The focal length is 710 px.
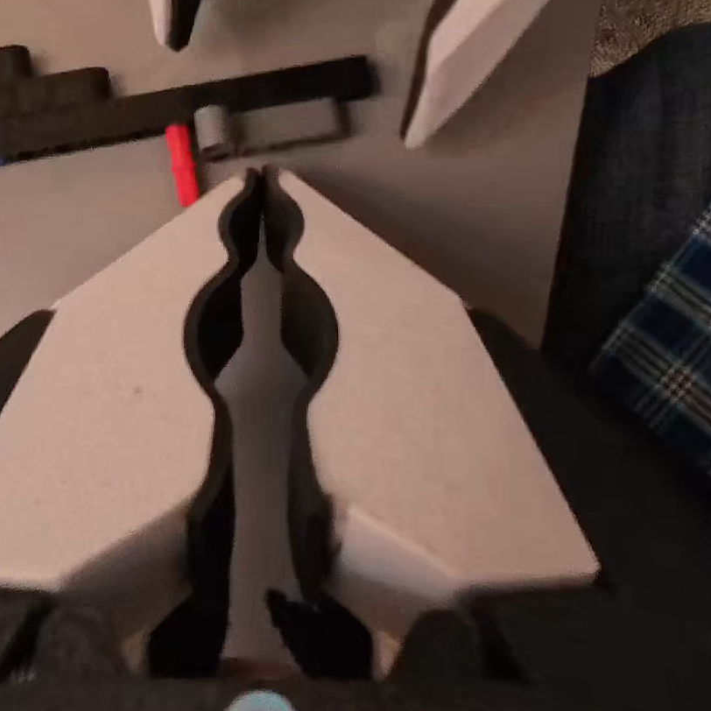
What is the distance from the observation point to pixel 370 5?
0.152 meters

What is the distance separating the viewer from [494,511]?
0.244 feet

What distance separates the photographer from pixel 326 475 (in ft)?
0.247

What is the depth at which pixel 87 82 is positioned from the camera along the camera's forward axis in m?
0.138

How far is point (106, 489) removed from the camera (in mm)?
71

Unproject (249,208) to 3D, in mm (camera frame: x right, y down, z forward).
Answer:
(-19, -26, 119)

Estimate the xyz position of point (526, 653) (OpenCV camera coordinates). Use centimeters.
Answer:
(1.3, 2.3, 6.5)

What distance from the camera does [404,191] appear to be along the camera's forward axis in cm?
15.6

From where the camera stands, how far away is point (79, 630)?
0.060 meters

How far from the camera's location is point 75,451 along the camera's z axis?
0.074 meters
